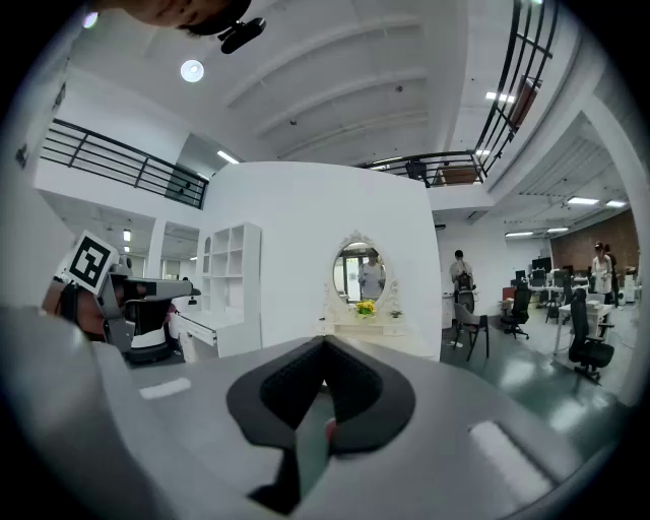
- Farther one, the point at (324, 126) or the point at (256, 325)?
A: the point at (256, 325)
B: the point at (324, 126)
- B
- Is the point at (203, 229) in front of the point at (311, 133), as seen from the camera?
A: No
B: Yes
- B
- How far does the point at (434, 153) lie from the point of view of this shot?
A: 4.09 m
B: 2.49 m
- B
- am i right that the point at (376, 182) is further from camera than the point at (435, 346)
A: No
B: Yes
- B
